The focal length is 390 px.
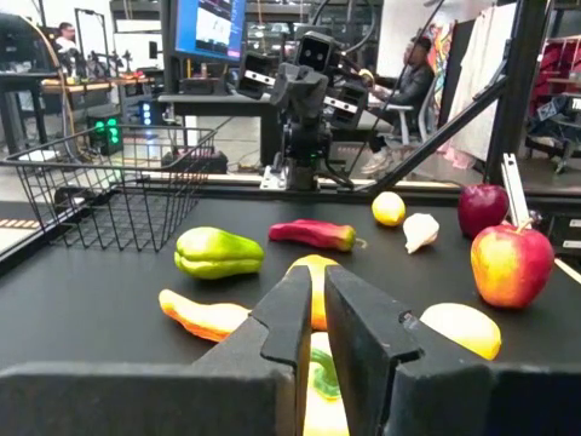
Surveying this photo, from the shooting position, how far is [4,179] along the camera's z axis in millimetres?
3736

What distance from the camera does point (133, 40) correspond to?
203.84 inches

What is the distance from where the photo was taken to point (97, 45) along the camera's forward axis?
15.728ft

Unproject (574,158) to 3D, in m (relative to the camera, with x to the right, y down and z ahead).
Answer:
(3.542, -0.748, 4.944)

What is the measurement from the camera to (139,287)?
0.44 m

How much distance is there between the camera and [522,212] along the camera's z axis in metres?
0.67

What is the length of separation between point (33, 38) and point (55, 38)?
44.2cm

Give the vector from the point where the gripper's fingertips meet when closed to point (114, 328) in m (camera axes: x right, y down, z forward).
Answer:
(-0.177, 0.086, 0.260)

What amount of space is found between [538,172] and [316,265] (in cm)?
505.6

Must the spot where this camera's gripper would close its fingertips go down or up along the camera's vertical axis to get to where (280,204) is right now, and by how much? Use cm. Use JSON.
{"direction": "up", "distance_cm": 4.6}

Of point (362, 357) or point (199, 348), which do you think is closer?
point (362, 357)

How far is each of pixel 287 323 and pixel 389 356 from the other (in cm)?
1.9

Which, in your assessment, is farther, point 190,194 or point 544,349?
point 190,194

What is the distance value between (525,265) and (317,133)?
40.8 centimetres

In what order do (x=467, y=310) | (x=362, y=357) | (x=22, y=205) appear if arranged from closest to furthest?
(x=362, y=357), (x=467, y=310), (x=22, y=205)

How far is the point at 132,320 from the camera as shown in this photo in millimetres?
383

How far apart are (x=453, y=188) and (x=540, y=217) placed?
166 millimetres

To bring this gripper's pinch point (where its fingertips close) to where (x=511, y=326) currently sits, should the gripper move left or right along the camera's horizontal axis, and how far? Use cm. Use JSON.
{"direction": "right", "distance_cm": 21.5}

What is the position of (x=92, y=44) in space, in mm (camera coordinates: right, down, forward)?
(-2412, -2116, 4707)

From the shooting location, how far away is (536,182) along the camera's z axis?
4.15m

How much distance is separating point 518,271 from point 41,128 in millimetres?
5046

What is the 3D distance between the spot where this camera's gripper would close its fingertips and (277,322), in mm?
39

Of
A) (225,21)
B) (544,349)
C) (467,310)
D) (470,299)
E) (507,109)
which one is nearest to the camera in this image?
(467,310)

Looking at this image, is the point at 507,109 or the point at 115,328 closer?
the point at 115,328

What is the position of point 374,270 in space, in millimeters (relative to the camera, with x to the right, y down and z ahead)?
(106, 67, 499)

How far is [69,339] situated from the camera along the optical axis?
0.35m

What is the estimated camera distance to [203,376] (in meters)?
0.04
